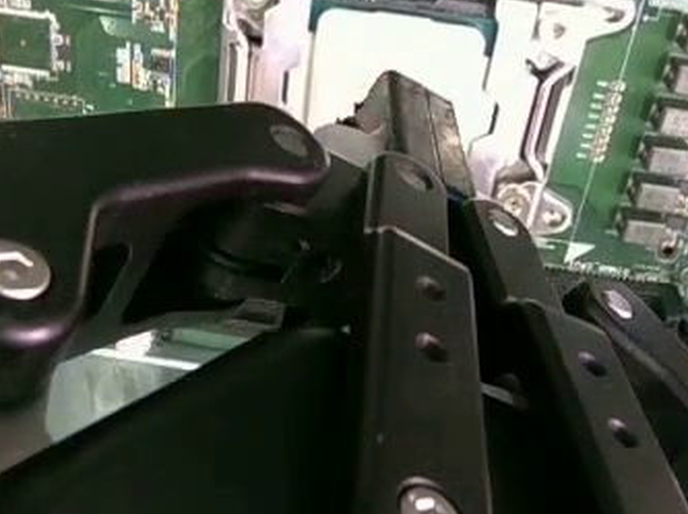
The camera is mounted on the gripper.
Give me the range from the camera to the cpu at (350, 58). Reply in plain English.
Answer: Measured from the camera, the cpu at (350, 58) is 7.4 in away.
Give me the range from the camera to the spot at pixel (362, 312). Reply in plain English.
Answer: Measured from the camera, the spot at pixel (362, 312) is 3.5 in away.
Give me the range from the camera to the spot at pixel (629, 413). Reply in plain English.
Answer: Measured from the camera, the spot at pixel (629, 413) is 3.6 in away.
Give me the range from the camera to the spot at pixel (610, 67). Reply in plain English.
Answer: Measured from the camera, the spot at pixel (610, 67) is 7.5 in away.
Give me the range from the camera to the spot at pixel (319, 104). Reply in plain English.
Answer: Measured from the camera, the spot at pixel (319, 104) is 7.7 in away.
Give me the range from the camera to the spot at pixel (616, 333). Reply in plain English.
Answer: Measured from the camera, the spot at pixel (616, 333) is 4.6 in away.
